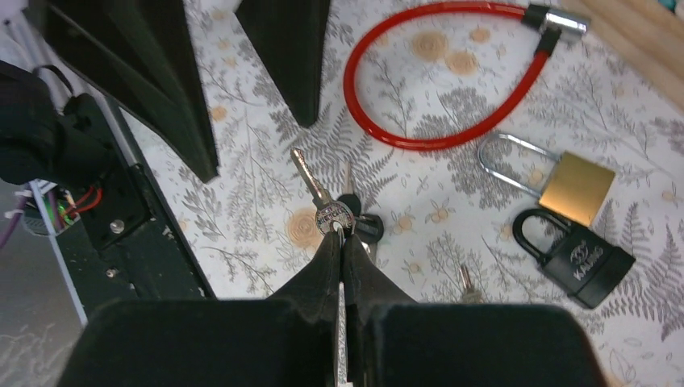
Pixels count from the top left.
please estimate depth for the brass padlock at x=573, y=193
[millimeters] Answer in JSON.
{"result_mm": 303}

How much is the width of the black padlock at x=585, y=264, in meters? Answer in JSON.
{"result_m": 0.052}

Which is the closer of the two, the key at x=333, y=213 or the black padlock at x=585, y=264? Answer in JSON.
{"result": "key"}

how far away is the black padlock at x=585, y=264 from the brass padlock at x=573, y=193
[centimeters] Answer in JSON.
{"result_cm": 6.2}

